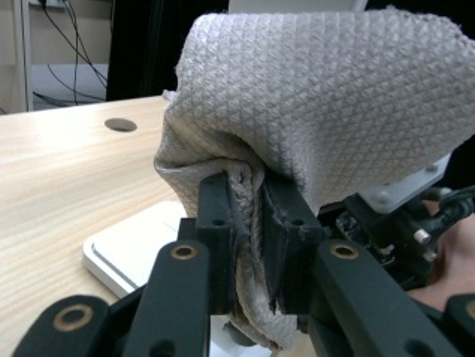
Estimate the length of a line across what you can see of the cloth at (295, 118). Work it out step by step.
True size ≈ 7.1 cm
Edge pixels: (196, 21), (365, 186)
Size in pixels = sqrt((365 - 196)^2 + (186 - 21)^2) = 236 px
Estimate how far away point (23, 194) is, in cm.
32.8
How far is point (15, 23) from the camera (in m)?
1.372
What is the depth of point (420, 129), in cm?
8.4
